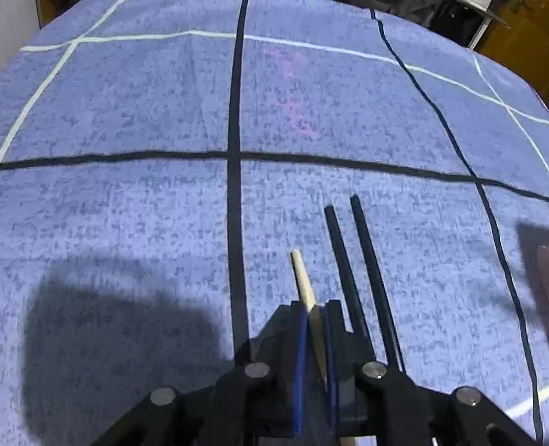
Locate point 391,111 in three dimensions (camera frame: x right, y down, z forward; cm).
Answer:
(8.6, -8.5, 20.8)

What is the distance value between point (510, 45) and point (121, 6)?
1.561 meters

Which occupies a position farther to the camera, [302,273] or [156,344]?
[302,273]

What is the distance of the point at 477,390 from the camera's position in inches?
2.22

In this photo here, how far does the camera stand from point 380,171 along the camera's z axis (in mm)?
172

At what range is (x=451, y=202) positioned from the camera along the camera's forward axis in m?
0.169

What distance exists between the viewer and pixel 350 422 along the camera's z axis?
6.1cm

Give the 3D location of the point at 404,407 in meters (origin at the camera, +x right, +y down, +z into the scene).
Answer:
(0.030, 0.044, 0.058)

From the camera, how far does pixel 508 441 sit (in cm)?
3.8

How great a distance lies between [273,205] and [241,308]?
0.053m

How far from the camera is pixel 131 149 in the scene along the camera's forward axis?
152mm

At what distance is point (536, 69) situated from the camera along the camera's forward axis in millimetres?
1022

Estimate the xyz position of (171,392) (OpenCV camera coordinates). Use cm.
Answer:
(-2.8, 4.3, 6.8)

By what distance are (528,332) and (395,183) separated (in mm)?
129

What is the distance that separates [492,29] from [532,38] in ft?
0.923

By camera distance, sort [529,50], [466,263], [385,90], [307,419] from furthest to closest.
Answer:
[529,50]
[385,90]
[466,263]
[307,419]

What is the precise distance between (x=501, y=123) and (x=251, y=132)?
0.278 metres

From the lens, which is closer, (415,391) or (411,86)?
(415,391)

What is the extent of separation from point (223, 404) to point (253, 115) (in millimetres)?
159

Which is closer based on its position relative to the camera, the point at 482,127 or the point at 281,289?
the point at 281,289

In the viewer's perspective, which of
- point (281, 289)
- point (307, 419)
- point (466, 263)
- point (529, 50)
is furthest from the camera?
point (529, 50)

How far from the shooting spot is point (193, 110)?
174 millimetres

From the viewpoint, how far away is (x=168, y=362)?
105 mm
